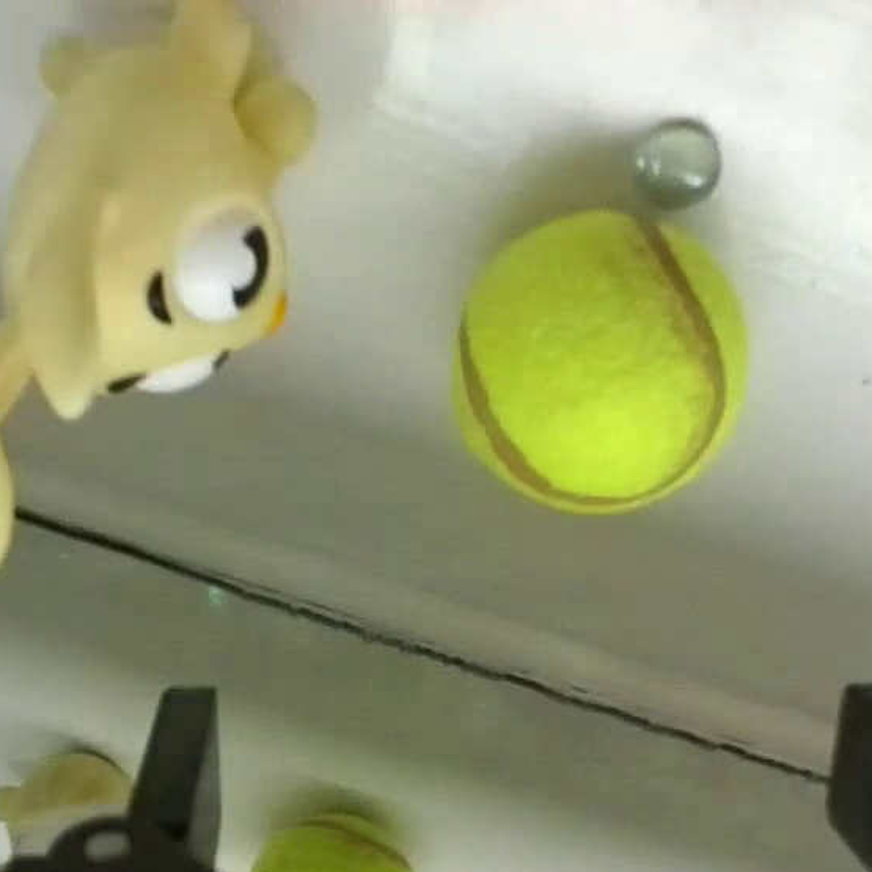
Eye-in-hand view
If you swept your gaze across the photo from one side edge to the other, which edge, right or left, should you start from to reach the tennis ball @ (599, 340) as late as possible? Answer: left
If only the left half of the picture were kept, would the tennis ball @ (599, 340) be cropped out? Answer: yes
